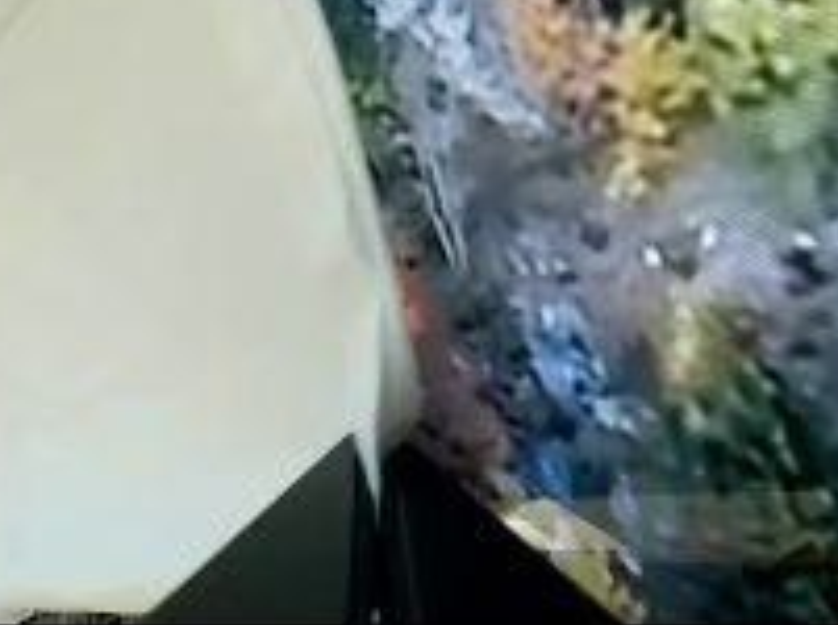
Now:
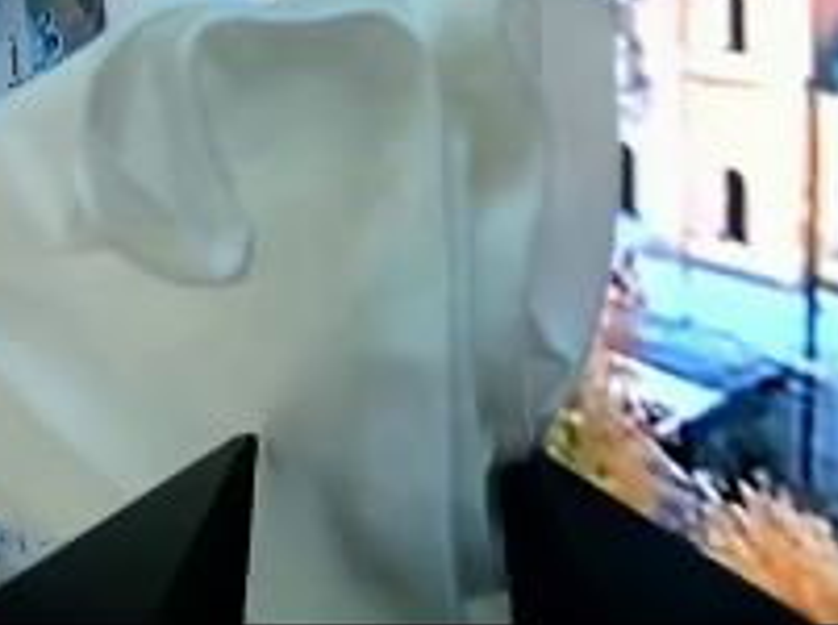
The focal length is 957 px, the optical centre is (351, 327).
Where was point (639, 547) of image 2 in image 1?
on the gripper
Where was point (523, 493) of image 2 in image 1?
on the gripper
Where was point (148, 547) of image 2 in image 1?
on the gripper
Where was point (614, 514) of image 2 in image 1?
on the gripper
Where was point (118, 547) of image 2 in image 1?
on the gripper
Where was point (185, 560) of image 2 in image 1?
on the gripper
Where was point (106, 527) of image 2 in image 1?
on the gripper
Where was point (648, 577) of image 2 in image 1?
on the gripper
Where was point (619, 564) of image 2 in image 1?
on the gripper
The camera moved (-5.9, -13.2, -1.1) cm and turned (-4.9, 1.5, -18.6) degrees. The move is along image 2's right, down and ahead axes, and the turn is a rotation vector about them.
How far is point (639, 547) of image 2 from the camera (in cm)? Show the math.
In image 1: it moves with the camera, so can't triangulate
Estimated depth ≈ 12.1 cm
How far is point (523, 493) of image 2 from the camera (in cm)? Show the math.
In image 1: it moves with the camera, so can't triangulate
Estimated depth ≈ 14.8 cm
